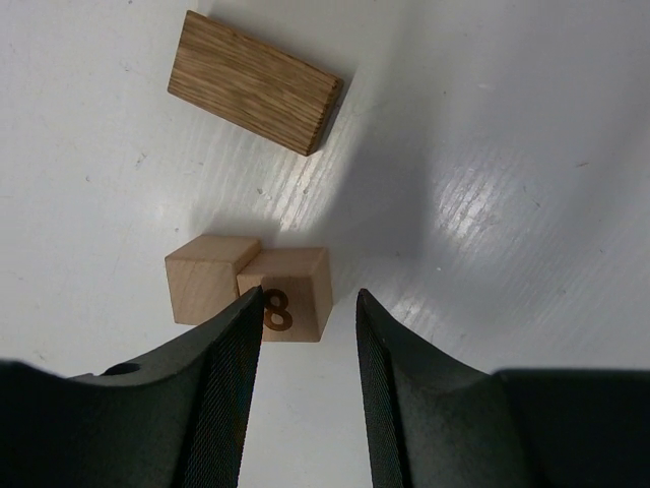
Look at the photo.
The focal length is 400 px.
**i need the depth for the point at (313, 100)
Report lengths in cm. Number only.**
13.9

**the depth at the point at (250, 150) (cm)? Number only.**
16.5

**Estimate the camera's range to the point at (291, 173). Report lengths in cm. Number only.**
16.4

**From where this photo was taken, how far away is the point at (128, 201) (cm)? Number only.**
18.4

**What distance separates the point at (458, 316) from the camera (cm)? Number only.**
17.0

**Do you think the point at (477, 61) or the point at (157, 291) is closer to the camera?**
point at (477, 61)

